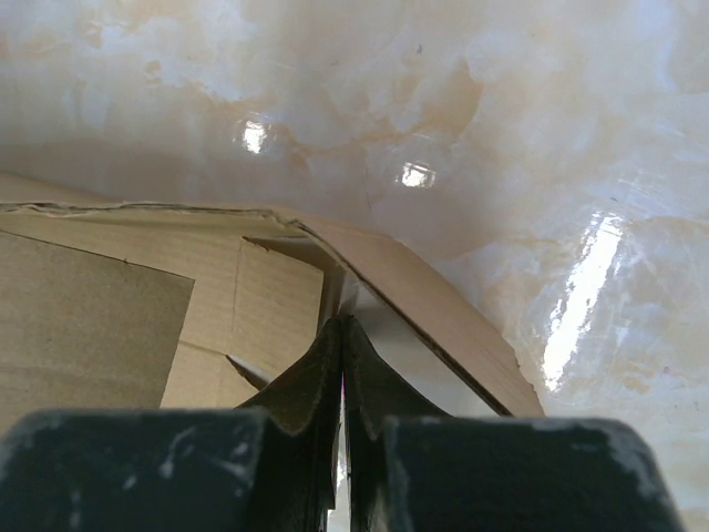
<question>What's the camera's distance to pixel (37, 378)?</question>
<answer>17.9cm</answer>
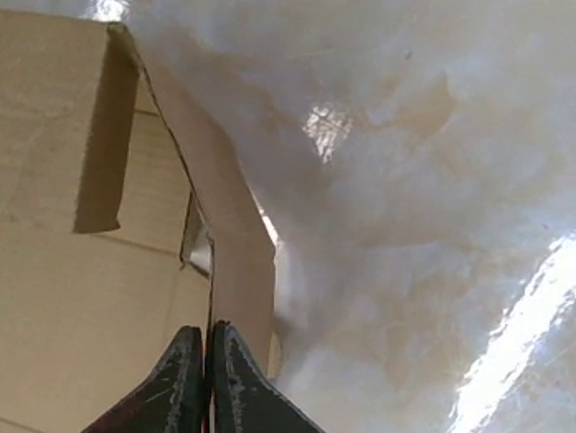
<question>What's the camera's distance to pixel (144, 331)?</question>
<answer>24.7cm</answer>
